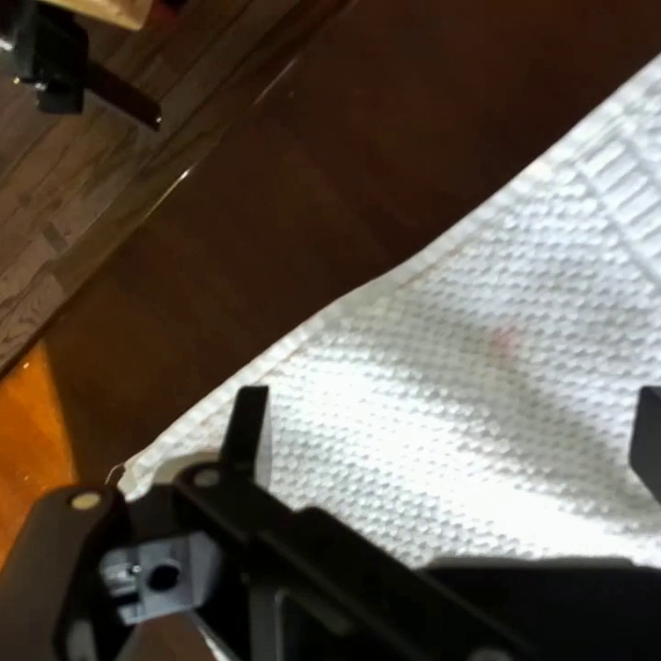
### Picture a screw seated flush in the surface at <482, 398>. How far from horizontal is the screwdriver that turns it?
71°

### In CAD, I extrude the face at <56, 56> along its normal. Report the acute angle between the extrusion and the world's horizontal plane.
2°

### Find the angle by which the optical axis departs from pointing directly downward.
14°

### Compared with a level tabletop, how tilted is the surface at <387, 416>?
13°

